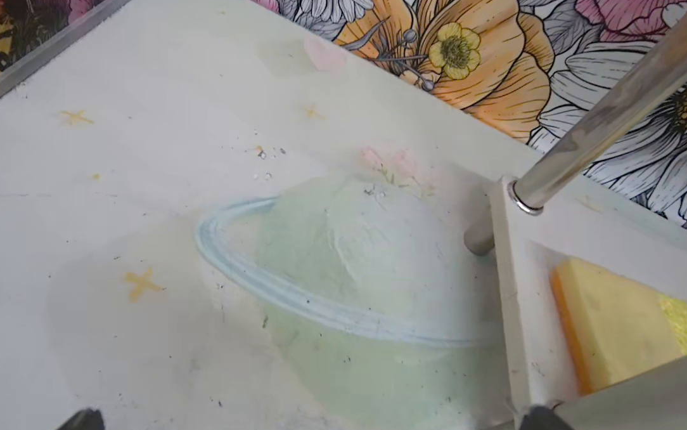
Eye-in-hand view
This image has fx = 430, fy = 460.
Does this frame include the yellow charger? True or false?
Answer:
false
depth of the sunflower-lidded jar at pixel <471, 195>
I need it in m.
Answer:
not in the image
Locate a tan sponge with one point.
Answer:
<623, 334>
How far back from the lens is the shelf? I need it in m.
Answer:
0.287 meters
depth check: point <66, 375> beyond point <11, 11>? True or false?
Answer:
false
